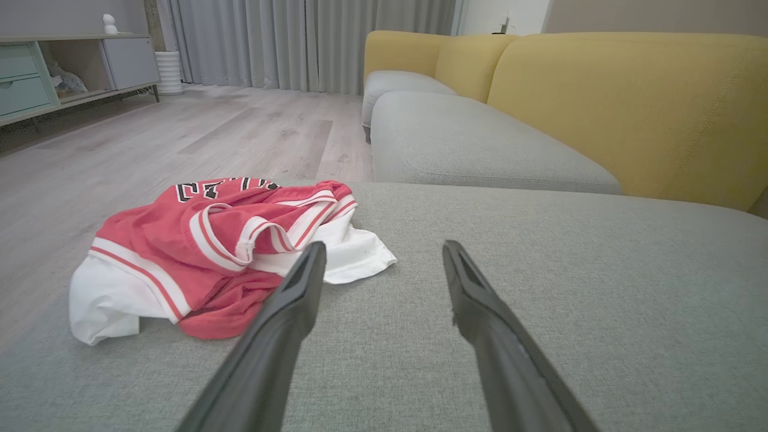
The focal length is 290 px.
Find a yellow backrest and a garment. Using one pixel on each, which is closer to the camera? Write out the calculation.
Yellow backrest: at (649, 99), depth ≈ 68.1 cm
Garment: at (193, 254), depth ≈ 21.7 cm
Compare the depths: 21.7 < 68.1
Closer: garment
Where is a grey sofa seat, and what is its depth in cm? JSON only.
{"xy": [446, 141], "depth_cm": 73.5}
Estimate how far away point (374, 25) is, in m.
3.172
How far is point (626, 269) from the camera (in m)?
0.296
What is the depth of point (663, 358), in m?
0.214
